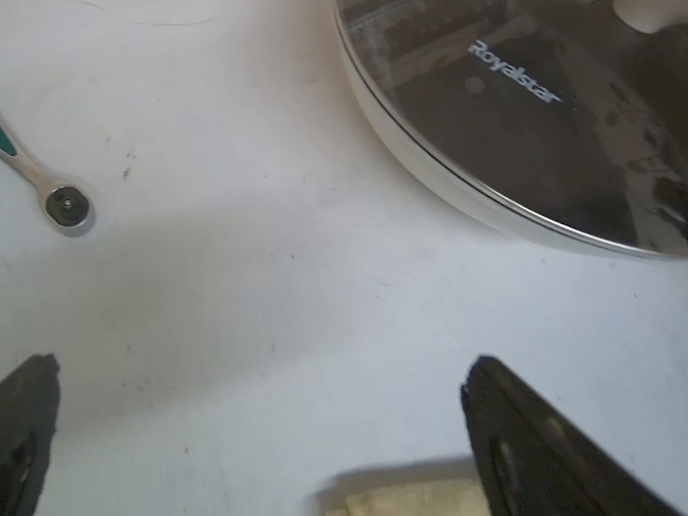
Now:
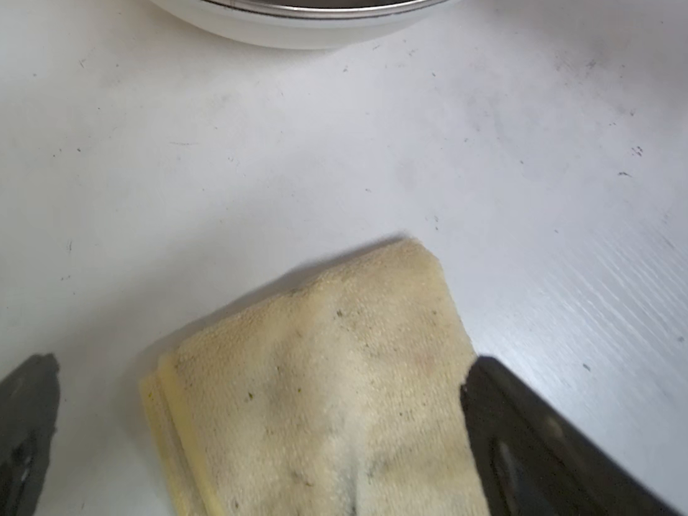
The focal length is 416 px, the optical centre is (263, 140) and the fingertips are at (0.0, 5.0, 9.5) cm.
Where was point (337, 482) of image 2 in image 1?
out of view
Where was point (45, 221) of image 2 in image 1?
[256, 314]
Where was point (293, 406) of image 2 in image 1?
out of view
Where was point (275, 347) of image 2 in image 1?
out of view
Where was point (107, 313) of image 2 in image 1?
[297, 426]
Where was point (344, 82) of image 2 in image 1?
[541, 272]
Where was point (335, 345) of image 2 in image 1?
out of view
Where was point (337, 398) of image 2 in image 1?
out of view
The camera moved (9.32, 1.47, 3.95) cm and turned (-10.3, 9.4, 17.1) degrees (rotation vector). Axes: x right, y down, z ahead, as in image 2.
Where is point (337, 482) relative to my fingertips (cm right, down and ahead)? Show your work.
In image 1: out of view, so can't triangulate
Depth by eye ~ 16.7 cm
Right of the camera ~ 3.0 cm
Down from the camera ~ 12.9 cm
From the fingertips = (right, down, depth) - fingertips = (3.0, 12.9, 16.7) - (0.0, 5.0, 9.5) = (3.0, 7.9, 7.2) cm
Between the fingers? no
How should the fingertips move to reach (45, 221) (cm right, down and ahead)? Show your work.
In image 1: (256, 314)
Lens distortion: small
Corrected for the turn = (256, 314) rotated by (10.3, -9.4, -17.1) degrees = (229, 238)
Disparity in x = 229 - 45 = 184 px
Pixels from centre = 229 - 263 = -34 px
Depth = (focal length * move right - pixels from centre * move ahead) / disparity = (416 * 9.32 - (-34) * 3.95) / 184 = (3877.12 - (-134.3)) / 184 = 4011.42 / 184 = 21.8 cm
Right of the camera ~ -11.5 cm
Down from the camera ~ 4.0 cm
From the fingertips = (right, down, depth) - fingertips = (-11.5, 4.0, 21.8) - (0.0, 5.0, 9.5) = (-11.5, -1.0, 12.3) cm
Between the fingers? no
